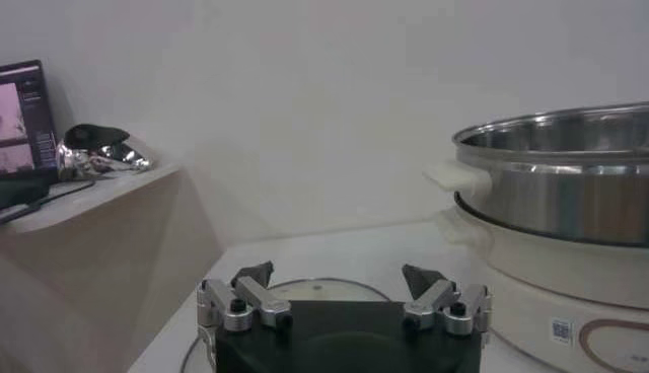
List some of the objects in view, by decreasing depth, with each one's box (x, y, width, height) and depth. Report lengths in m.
- laptop: [0, 60, 58, 123]; 0.716 m
- shiny silver object: [57, 136, 97, 44]; 0.685 m
- white electric cooker: [426, 102, 223, 271]; 0.278 m
- shiny silver object: [453, 102, 196, 145]; 0.259 m

